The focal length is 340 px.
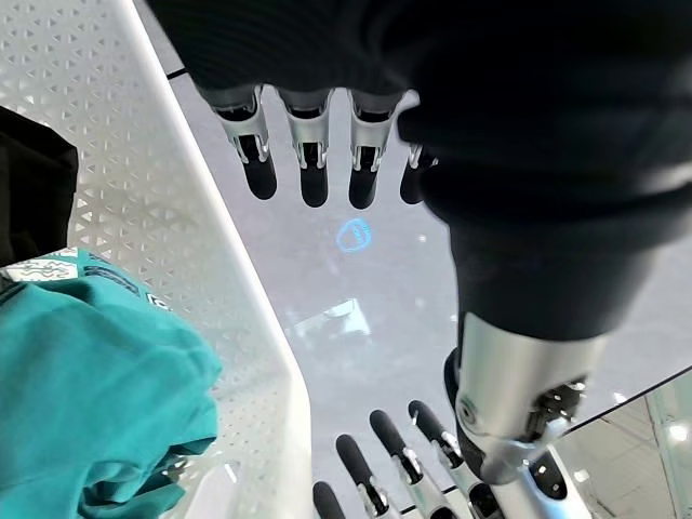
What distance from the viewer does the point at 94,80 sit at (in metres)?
0.227

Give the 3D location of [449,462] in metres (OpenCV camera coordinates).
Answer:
(0.051, 0.097, 0.177)

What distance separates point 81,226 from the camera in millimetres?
229

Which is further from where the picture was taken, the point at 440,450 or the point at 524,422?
the point at 440,450

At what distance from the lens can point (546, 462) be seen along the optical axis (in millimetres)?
111

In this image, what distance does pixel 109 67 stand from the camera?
0.229 metres

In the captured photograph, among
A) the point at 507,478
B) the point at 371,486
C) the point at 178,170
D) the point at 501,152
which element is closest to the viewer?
the point at 501,152

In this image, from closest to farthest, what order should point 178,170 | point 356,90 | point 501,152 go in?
1. point 501,152
2. point 356,90
3. point 178,170

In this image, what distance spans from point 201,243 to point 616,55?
0.803 ft

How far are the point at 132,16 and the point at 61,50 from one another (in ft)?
0.169

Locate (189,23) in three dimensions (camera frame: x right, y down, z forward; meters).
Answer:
(-0.030, -0.047, 0.063)

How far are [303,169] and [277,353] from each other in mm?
143

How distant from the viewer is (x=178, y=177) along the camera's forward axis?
239 mm

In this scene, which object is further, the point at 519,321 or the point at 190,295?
the point at 190,295

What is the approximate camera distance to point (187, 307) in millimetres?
240

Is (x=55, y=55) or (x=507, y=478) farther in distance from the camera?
(x=55, y=55)

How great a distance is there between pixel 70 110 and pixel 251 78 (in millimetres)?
234

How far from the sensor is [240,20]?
0.197 feet

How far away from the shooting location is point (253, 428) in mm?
236

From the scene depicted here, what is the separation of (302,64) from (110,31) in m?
0.256

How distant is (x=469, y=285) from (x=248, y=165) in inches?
5.05

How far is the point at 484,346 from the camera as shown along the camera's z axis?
7.3 centimetres

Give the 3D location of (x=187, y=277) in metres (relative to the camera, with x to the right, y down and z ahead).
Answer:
(-0.115, 0.000, 0.240)
